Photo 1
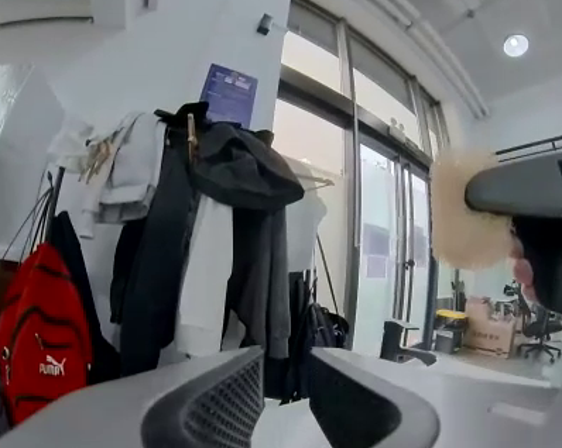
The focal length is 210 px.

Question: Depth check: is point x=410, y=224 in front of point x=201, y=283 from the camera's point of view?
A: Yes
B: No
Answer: B

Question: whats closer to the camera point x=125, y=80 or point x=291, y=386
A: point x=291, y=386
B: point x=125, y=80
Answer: A

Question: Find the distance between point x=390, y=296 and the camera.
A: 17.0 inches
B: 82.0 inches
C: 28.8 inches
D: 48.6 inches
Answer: B

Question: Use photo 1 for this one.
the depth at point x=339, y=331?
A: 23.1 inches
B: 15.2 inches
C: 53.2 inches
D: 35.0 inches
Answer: D

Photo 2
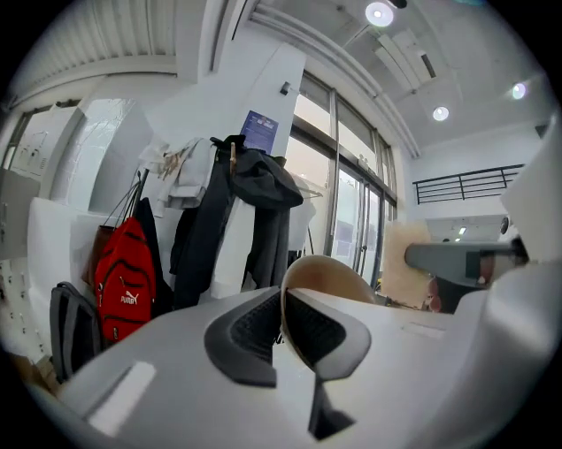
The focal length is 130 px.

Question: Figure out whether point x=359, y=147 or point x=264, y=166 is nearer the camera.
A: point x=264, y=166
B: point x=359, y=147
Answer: A

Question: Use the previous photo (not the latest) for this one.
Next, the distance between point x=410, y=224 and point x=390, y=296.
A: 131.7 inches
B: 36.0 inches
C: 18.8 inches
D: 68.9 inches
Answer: B

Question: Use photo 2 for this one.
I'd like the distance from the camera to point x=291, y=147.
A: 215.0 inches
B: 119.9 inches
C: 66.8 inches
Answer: C

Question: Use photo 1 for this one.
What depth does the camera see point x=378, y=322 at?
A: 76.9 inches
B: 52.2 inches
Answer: A

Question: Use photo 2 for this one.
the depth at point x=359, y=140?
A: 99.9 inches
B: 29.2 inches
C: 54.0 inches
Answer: A

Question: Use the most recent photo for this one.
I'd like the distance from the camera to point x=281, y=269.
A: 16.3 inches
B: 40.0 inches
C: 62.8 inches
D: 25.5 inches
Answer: D

